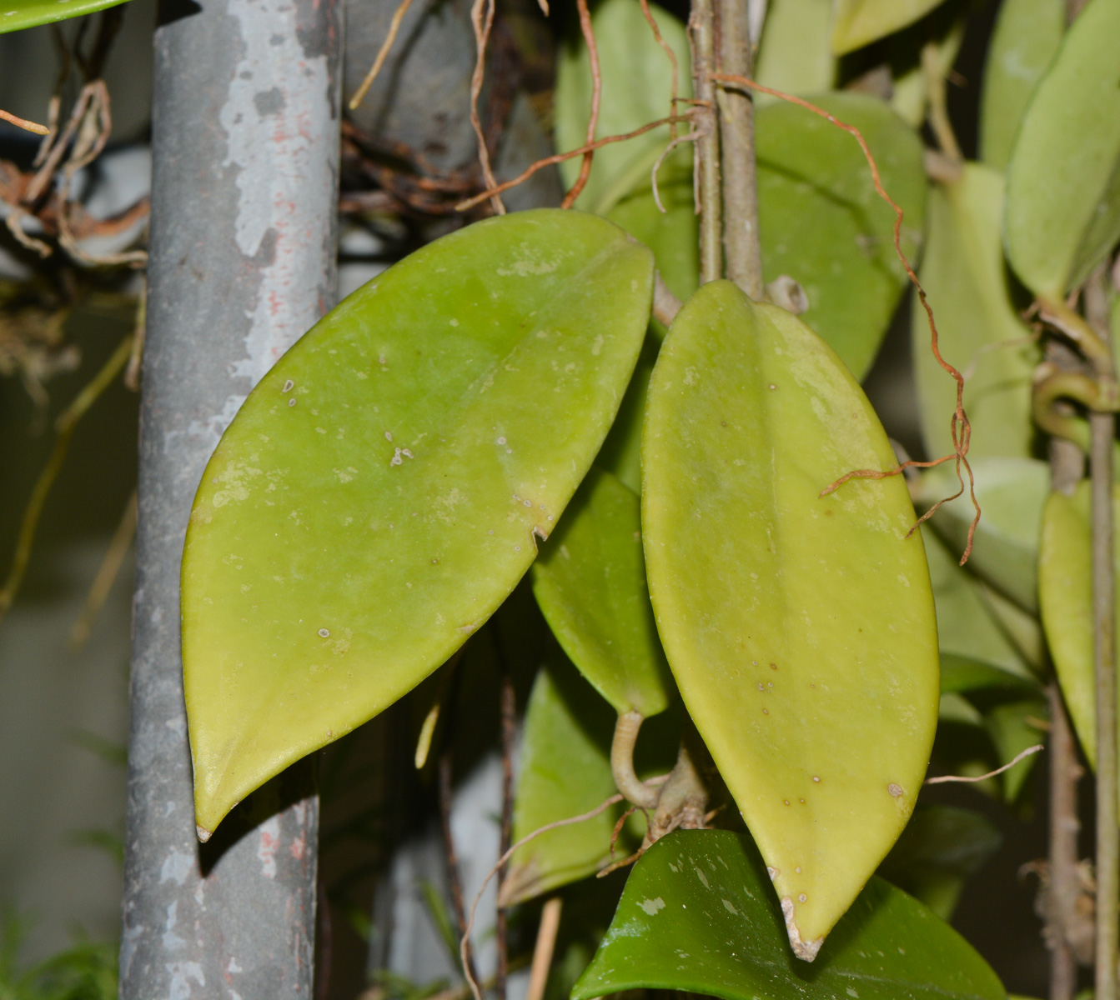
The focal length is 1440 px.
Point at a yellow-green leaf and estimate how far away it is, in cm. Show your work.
Location: (787, 594)
Edges: (720, 281), (849, 902)
Apparent size = sqrt((849 - 720)**2 + (902 - 281)**2) = 634 px
Actual size ~ 10.2 cm
Depth = focal length * actual size / apparent size = 1440 * 10.2 / 634 = 23.2 cm
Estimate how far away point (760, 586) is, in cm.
23.2
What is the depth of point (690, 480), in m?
0.232
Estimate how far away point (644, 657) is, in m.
0.276
